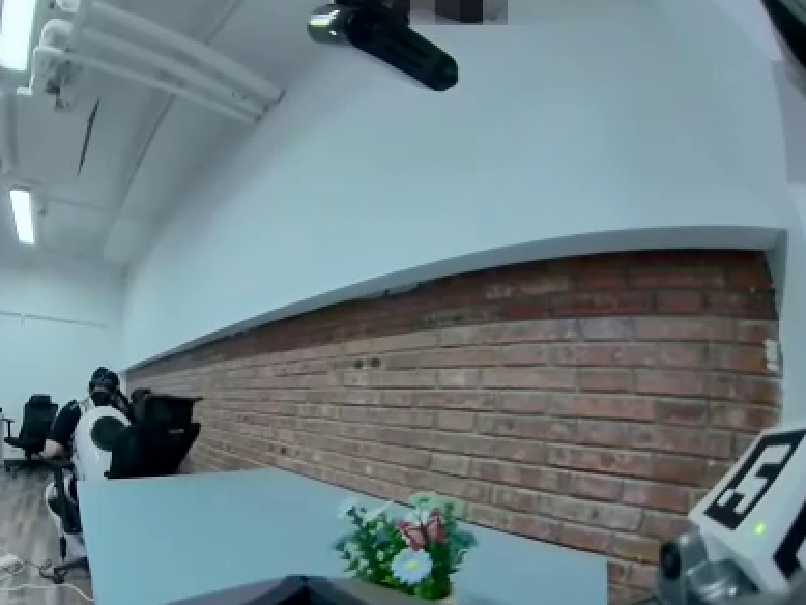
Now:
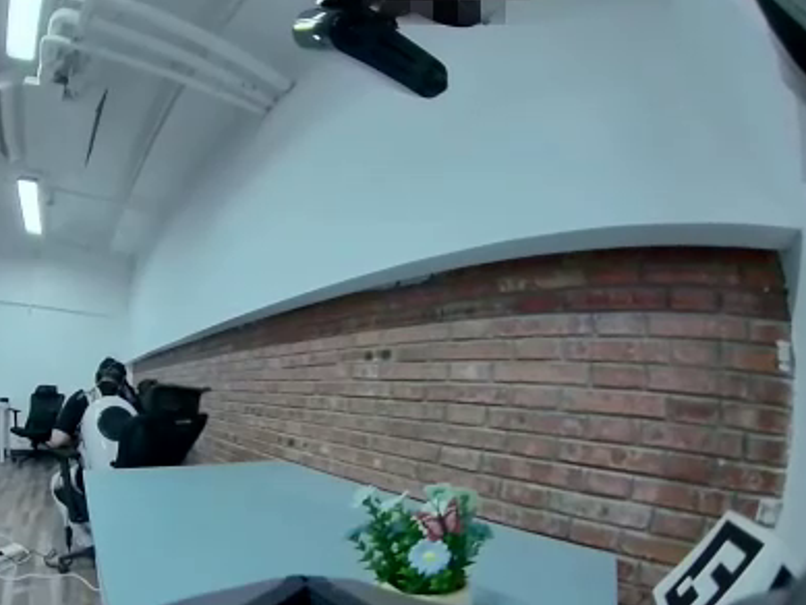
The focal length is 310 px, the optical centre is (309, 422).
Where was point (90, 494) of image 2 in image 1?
[83, 504]
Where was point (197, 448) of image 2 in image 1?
[191, 457]
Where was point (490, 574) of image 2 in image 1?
[478, 580]
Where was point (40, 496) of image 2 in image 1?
[34, 506]
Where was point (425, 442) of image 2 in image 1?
[416, 449]
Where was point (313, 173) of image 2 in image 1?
[303, 182]
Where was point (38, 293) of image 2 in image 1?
[31, 302]
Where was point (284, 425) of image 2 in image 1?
[277, 433]
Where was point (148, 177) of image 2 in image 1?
[140, 186]
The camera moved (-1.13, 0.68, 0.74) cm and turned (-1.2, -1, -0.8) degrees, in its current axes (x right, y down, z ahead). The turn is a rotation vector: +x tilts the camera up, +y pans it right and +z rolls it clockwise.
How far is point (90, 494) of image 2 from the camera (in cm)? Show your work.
In image 1: (83, 504)
Lens distortion: too large to triangulate
Estimated depth ≈ 68.9 cm
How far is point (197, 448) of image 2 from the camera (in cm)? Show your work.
In image 1: (191, 457)
Lens distortion: small
With the camera's turn undone = (191, 457) rotated by (1.2, 1, 0.8) degrees = (197, 449)
Disparity in y = 449 − 448 = 1 px, too small to triangulate
Estimated depth ≈ 221.8 cm
